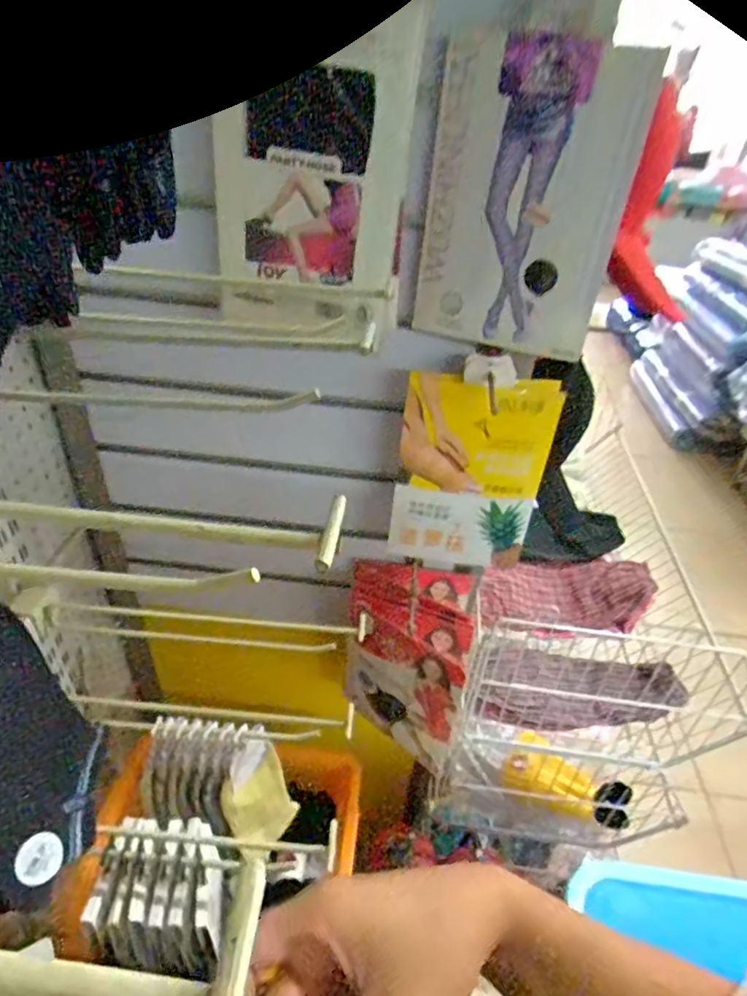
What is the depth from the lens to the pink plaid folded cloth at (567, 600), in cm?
113.2
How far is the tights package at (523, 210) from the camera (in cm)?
50.7
